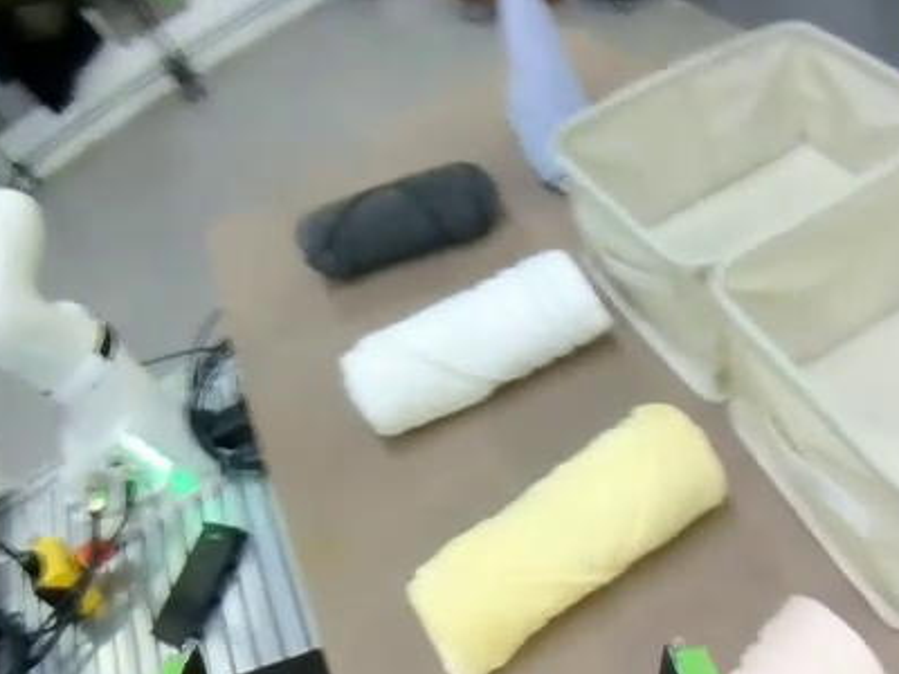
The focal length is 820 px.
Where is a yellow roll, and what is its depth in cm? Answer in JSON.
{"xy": [648, 475], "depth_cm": 50.1}
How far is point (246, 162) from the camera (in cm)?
309.4
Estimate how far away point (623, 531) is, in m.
0.502
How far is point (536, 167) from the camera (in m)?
0.816
